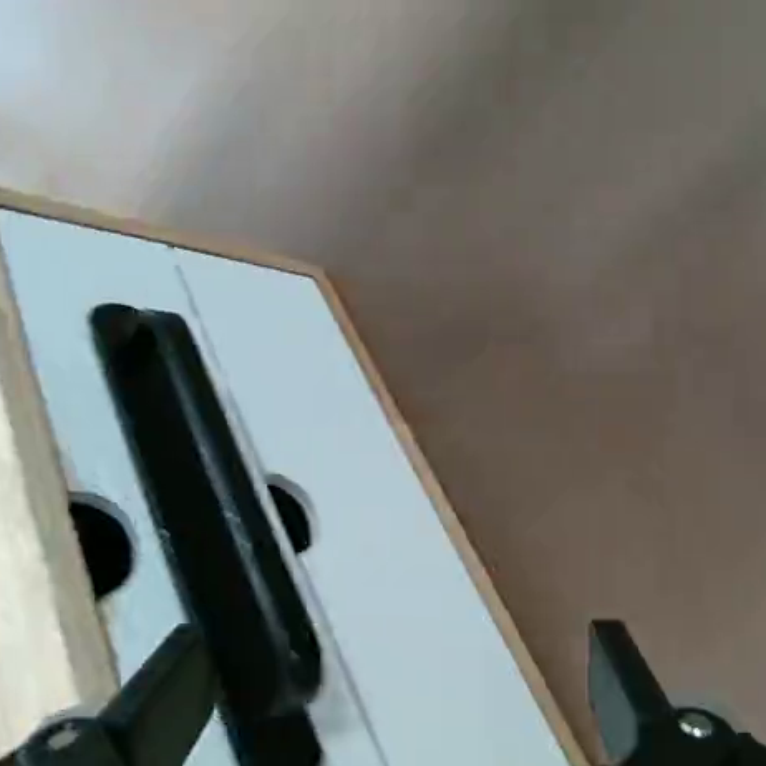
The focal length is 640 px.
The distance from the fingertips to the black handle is nine centimetres.
